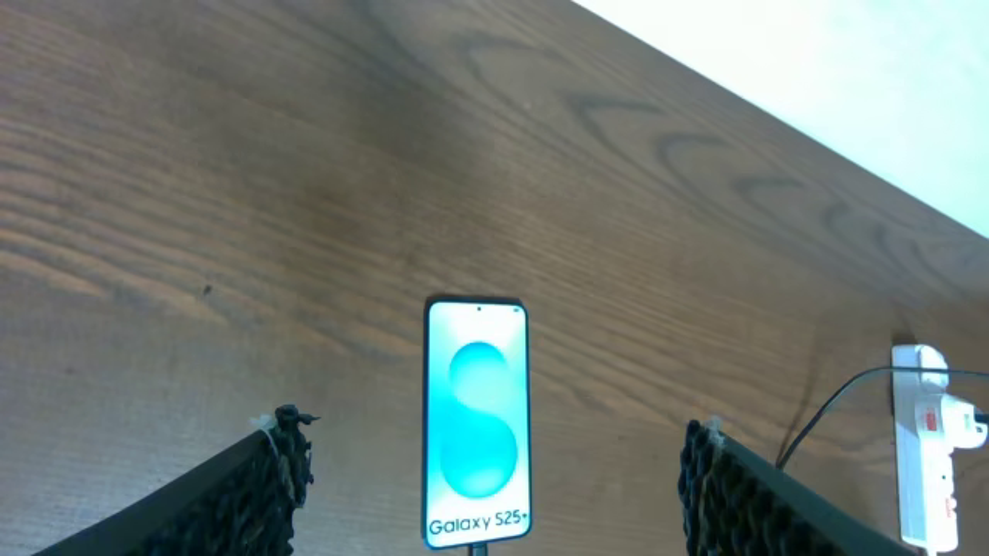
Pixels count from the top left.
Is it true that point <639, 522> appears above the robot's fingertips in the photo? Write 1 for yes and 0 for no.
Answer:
0
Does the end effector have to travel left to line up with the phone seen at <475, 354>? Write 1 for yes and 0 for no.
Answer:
1
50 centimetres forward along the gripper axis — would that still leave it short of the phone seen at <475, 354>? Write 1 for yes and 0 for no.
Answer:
0
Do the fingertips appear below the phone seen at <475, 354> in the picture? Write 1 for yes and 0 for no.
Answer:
1
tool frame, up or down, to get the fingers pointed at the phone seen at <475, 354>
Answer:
down
